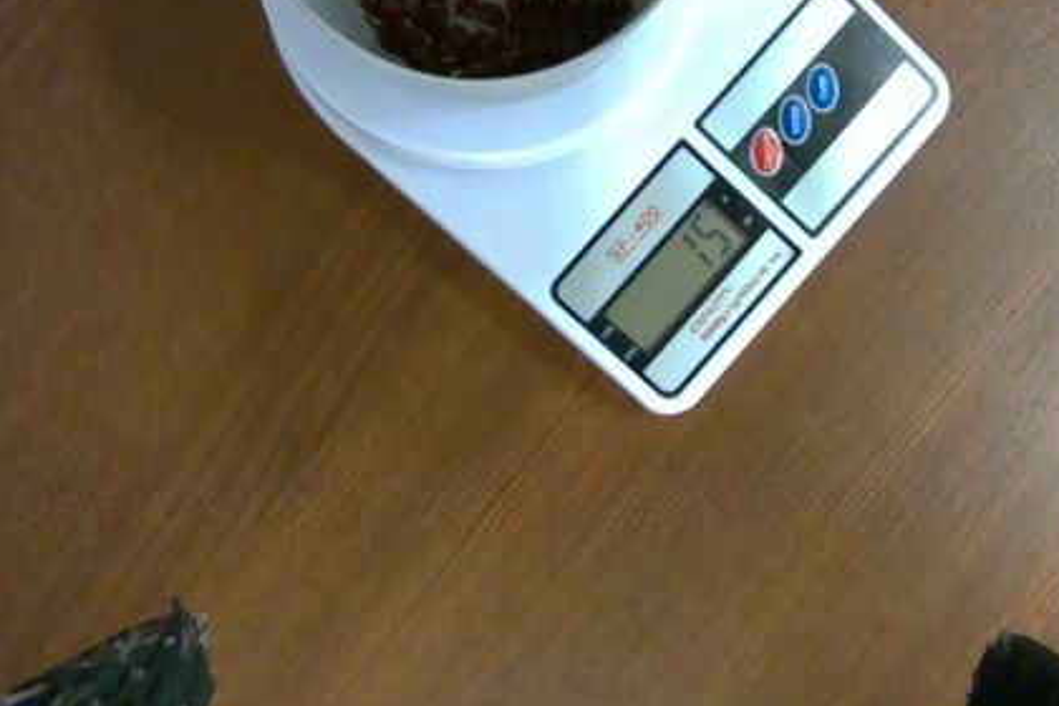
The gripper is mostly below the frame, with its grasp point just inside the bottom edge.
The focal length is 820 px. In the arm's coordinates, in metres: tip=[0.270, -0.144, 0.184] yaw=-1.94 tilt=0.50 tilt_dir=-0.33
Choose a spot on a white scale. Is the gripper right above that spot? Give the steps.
White scale: at (649, 190)
Going straight down, the gripper lands at: (610, 503)
Gap right in the image ≈ 0.012 m
Gap up in the image ≈ 0.105 m
Image right, in the arm's axes = (cos(yaw), sin(yaw)) = (cos(-1.94), sin(-1.94)) = (-0.361, -0.933)
Image up, in the arm's axes = (-sin(yaw), cos(yaw)) = (0.933, -0.361)
Move = gap right * image right + gap up * image up = 0.012 * (-0.361, -0.933) + 0.105 * (0.933, -0.361) = (0.094, -0.049) m
New position = tip + move = (0.270, -0.144) + (0.094, -0.049) = (0.364, -0.193) m
Length of the move = sqrt(0.094^2 + (-0.049)^2) = 0.106 m
Lined up (within 0.02 m)? 0.106 >= 0.02, so no
